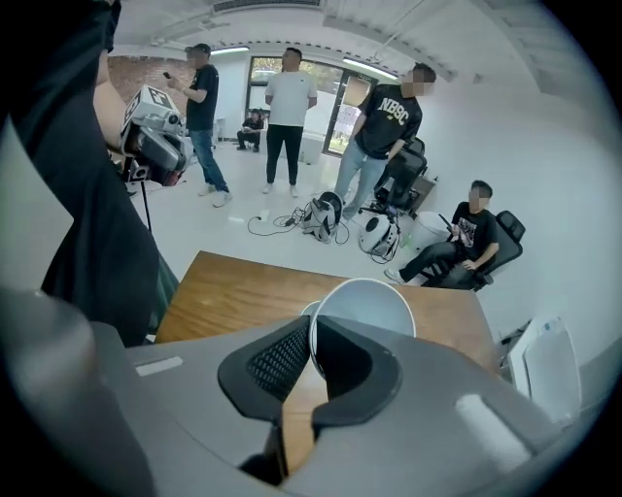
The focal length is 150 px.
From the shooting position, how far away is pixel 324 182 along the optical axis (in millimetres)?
2523

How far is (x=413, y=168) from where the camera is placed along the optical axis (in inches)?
48.36

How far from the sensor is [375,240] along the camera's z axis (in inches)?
53.69

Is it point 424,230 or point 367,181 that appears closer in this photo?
point 367,181

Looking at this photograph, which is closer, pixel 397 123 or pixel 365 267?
pixel 397 123

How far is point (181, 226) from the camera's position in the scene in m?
1.224

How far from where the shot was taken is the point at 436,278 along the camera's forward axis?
1.011 metres

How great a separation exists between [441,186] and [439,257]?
1.616m

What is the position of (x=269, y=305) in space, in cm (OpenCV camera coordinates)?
(-8.1, 11.8, 26.3)

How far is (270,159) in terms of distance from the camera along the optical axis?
1664 millimetres

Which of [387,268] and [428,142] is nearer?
[387,268]

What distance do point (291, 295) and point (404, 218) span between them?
8.759ft

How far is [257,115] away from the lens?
288.4 cm

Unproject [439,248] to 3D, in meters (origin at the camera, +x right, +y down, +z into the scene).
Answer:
(1.127, 0.036, 1.048)

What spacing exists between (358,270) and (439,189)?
2068 mm

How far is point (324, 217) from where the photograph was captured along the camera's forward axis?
1320 mm

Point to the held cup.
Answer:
(368, 308)

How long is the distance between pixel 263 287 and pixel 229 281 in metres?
0.073
